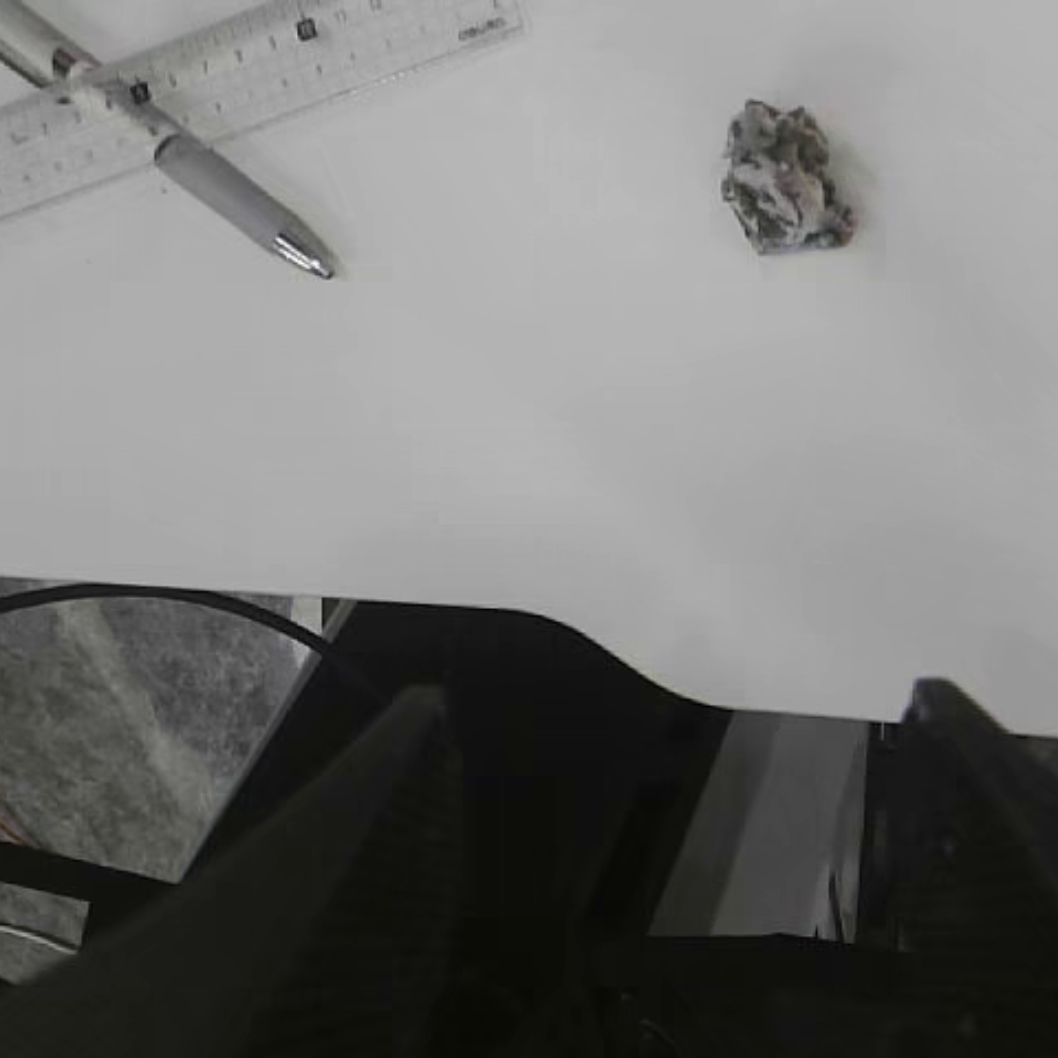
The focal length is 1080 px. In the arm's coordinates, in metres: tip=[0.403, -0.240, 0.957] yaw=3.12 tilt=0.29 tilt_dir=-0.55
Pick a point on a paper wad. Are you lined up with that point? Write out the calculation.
Paper wad: at (787, 177)
Going straight down, the gripper lands at: (818, 407)
Error right in the image ≈ -0.006 m
Error up in the image ≈ 0.057 m
Image right, in the arm's axes = (cos(yaw), sin(yaw)) = (cos(3.12), sin(3.12)) = (-1.000, 0.022)
Image up, in the arm's axes = (-sin(yaw), cos(yaw)) = (-0.022, -1.000)
Move = error right × image right + error up × image up = -0.006 × (-1.000, 0.022) + 0.057 × (-0.022, -1.000) = (0.005, -0.057) m
Target = tip + move = (0.403, -0.240) + (0.005, -0.057) = (0.408, -0.297) m
Length of the move = √(0.005² + (-0.057)²) = 0.057 m
Lined up (within 0.02 m)? 0.057 ≥ 0.02, so no
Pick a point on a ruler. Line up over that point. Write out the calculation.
Ruler: at (234, 80)
Going straight down, the gripper lands at: (818, 407)
Error right in the image ≈ -0.159 m
Error up in the image ≈ 0.081 m
Image right, in the arm's axes = (cos(yaw), sin(yaw)) = (cos(3.12), sin(3.12)) = (-1.000, 0.022)
Image up, in the arm's axes = (-sin(yaw), cos(yaw)) = (-0.022, -1.000)
Move = error right × image right + error up × image up = -0.159 × (-1.000, 0.022) + 0.081 × (-0.022, -1.000) = (0.157, -0.084) m
Target = tip + move = (0.403, -0.240) + (0.157, -0.084) = (0.560, -0.324) m
Length of the move = √(0.157² + (-0.084)²) = 0.178 m
Lined up before moving (within 0.02 m)? 0.178 ≥ 0.02, so no
